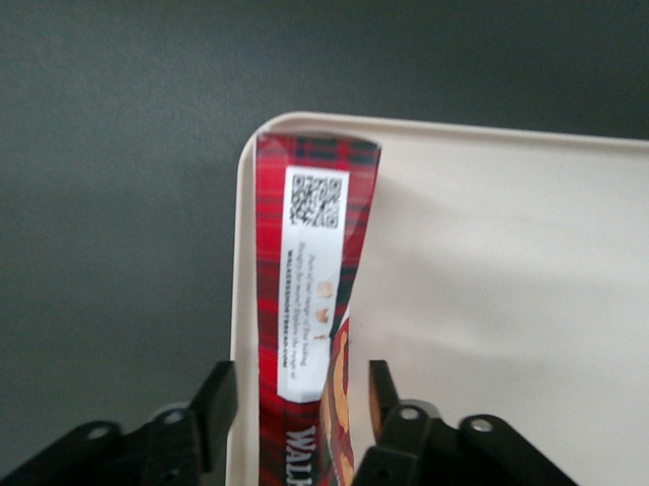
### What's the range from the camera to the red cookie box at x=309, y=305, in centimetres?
Close to 12.1cm.

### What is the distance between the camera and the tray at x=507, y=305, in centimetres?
23.8cm or so.

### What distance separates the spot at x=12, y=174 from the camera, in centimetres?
Approximately 22.6cm.

